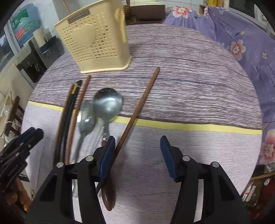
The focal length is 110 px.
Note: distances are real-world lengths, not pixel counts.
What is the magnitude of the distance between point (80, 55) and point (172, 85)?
0.209 metres

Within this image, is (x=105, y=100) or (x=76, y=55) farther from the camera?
(x=76, y=55)

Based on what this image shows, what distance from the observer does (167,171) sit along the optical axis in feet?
0.350

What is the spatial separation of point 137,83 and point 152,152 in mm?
121

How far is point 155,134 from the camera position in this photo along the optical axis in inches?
5.31

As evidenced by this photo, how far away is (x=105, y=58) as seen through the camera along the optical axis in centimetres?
19.5

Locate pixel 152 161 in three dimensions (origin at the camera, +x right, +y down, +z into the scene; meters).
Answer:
(0.017, 0.061, 0.117)

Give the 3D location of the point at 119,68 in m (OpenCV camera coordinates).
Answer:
(-0.038, -0.093, 0.214)

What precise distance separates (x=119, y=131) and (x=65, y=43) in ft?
0.731

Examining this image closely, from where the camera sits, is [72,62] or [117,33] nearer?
[117,33]

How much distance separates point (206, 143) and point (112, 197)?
0.458 feet

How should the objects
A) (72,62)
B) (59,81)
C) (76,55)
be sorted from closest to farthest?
1. (76,55)
2. (59,81)
3. (72,62)

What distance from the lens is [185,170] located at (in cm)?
6.1

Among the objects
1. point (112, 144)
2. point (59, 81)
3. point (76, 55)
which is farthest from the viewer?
point (59, 81)

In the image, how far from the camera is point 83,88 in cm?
19.9

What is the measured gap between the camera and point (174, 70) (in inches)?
7.62

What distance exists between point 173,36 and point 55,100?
424mm

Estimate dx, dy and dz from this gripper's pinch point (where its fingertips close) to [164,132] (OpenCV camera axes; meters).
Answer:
(0.034, -0.009, 0.005)

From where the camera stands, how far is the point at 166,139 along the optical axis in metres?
0.100

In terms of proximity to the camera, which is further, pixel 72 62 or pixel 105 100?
pixel 72 62

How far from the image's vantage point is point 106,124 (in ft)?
0.498

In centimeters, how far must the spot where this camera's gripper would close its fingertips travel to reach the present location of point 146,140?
1.1

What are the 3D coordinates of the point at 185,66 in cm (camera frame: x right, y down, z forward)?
(10.3, -9.8, 19.9)

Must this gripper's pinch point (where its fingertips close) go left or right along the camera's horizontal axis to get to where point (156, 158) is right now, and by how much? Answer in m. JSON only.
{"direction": "right", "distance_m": 0.021}

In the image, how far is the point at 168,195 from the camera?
0.295 feet

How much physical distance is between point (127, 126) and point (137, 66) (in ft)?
0.453

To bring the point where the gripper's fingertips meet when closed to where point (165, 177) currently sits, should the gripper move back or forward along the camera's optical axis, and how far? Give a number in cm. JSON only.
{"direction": "back", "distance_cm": 2.6}
